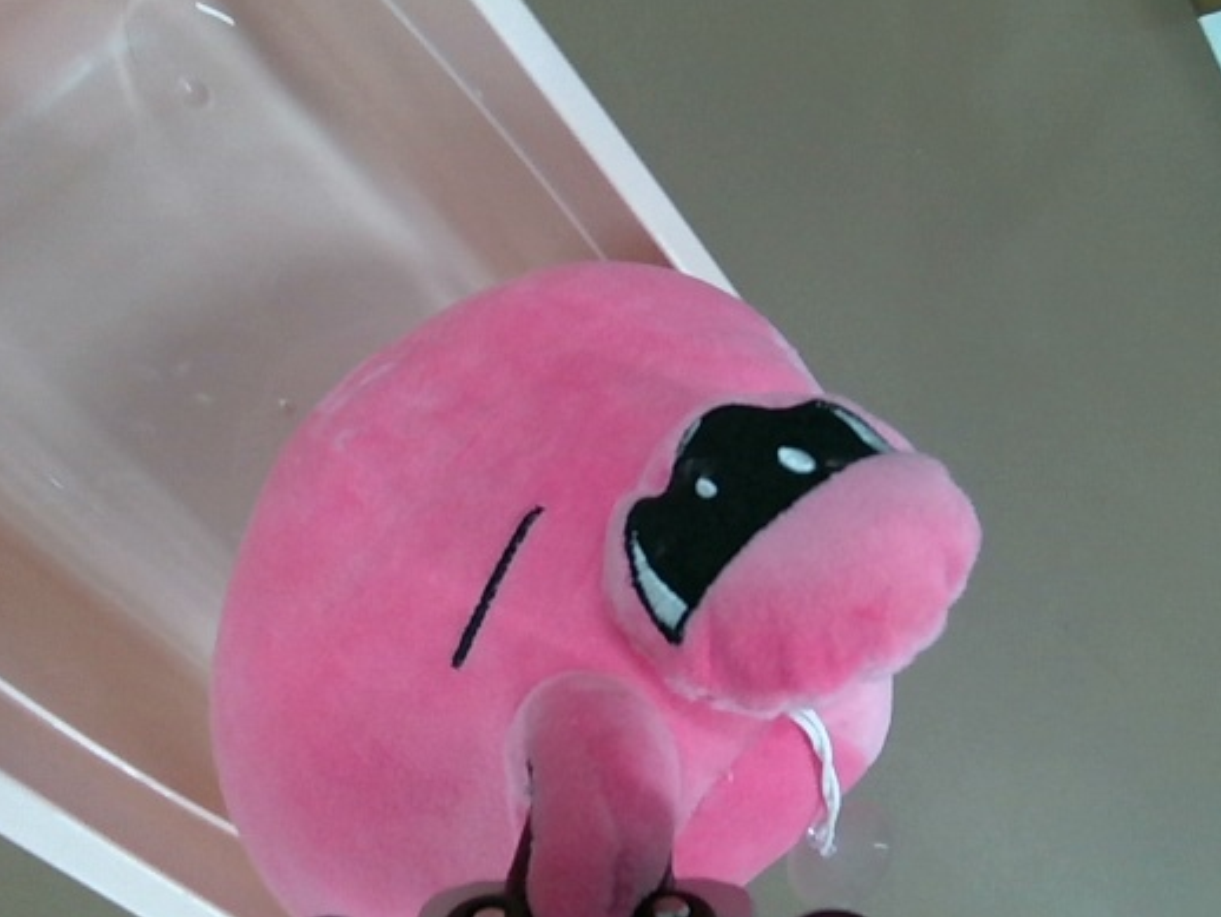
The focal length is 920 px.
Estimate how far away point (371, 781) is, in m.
0.177
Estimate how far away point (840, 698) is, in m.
0.167
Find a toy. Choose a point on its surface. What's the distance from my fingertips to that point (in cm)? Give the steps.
Where the fingertips would meet: pixel (600, 840), depth: about 16.4 cm
Toy: pixel (590, 576), depth: about 17.7 cm
Forward = object depth - fingertip depth = 17.7 - 16.4 = 1.3 cm
Right of the fingertips: about -0.3 cm
Down from the fingertips: about -4.7 cm
Distance = sqrt(forward^2 + right^2 + down^2) = sqrt(1.3^2 + (-0.3)^2 + (-4.7)^2) = 4.9 cm
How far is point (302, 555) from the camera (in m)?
0.194
